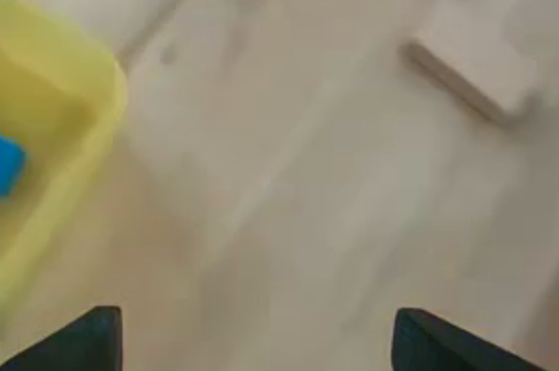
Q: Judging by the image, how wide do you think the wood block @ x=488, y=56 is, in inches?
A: ~1.4 inches
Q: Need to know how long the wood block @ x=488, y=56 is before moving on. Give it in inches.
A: ~2.4 inches
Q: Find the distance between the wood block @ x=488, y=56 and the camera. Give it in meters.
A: ~0.302 meters
